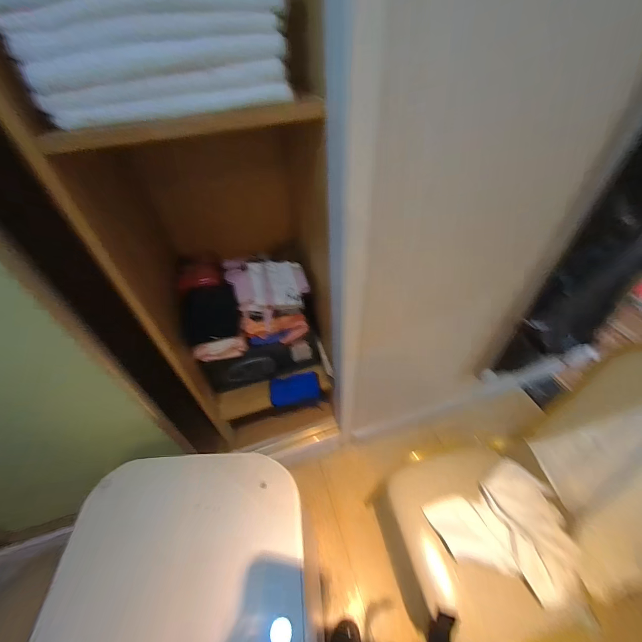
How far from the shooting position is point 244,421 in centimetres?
121.0

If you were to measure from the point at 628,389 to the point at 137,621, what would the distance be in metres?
1.171

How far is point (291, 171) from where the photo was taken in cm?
87.8

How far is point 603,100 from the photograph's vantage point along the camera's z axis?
614 millimetres

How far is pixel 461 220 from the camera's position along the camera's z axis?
2.923ft

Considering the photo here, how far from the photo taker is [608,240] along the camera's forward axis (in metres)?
0.770

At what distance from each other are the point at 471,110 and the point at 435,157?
0.427 feet

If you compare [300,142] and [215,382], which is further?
[215,382]

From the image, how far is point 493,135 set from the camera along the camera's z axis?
30.54 inches

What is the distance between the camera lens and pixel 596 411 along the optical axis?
67.5 centimetres

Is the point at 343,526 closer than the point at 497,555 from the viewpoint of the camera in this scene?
No

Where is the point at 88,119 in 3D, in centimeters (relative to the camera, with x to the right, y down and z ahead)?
(-36.5, -31.6, 45.3)

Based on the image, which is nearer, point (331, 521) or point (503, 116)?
point (503, 116)

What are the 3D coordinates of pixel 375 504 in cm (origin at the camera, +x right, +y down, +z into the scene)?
(21.2, 70.7, 111.5)

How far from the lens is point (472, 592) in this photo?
25.44 inches

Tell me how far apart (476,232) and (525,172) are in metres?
0.184

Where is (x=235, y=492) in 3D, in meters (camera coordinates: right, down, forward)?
(-0.222, 0.443, 0.748)

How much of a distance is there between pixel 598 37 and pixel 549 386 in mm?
1286

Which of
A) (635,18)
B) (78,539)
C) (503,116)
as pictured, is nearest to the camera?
(635,18)

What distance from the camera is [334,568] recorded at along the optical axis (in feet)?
3.302

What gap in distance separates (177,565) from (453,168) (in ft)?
4.209

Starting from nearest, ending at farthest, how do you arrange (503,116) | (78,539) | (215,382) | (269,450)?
1. (78,539)
2. (503,116)
3. (215,382)
4. (269,450)

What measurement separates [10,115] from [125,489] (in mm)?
754
